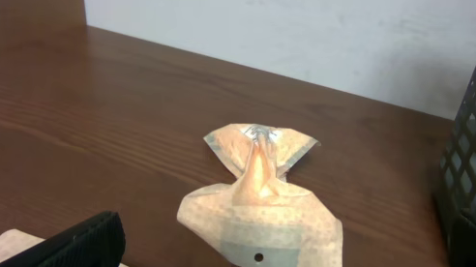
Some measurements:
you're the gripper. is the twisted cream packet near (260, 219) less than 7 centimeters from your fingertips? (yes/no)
No
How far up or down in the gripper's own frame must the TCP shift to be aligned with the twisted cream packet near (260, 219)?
Down by 11.7 centimeters
